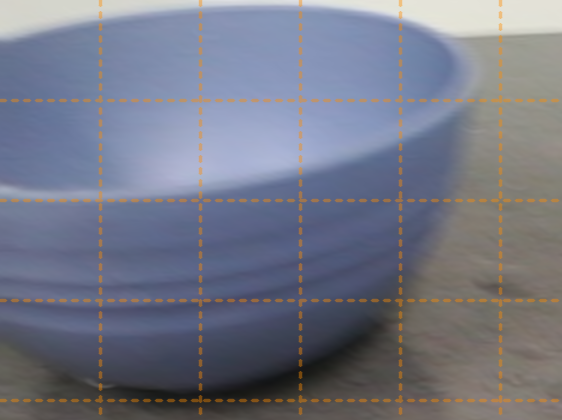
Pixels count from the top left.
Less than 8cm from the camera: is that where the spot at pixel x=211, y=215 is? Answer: no
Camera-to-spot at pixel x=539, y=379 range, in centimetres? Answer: The spot at pixel x=539, y=379 sits about 24.3cm away.
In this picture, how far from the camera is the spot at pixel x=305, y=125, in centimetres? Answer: The camera is 31.1cm from the spot at pixel x=305, y=125.
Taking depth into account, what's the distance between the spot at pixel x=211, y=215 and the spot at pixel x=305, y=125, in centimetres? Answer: ~12.8cm
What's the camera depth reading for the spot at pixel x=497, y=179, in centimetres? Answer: The camera is 36.2cm from the spot at pixel x=497, y=179.
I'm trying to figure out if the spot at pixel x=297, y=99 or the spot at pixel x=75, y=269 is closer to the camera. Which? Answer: It looks like the spot at pixel x=75, y=269 is nearer.
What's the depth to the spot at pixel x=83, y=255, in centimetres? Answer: Depth: 19.5cm.
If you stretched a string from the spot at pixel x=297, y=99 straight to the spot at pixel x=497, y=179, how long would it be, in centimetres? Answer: Straight line: 9.4cm.
